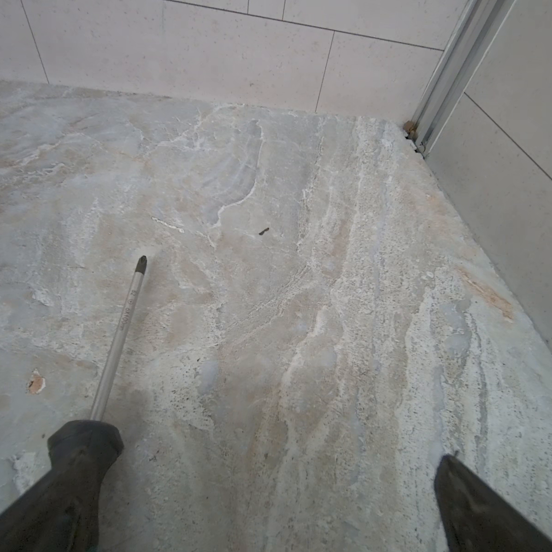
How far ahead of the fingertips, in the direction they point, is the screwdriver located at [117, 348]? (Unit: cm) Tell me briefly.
The screwdriver located at [117, 348]: 8 cm.
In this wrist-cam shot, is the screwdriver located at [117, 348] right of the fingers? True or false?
false
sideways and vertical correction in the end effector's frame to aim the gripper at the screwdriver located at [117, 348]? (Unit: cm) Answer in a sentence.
Go 9 cm to the left and 2 cm down.
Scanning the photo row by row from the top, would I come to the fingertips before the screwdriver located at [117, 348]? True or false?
False.
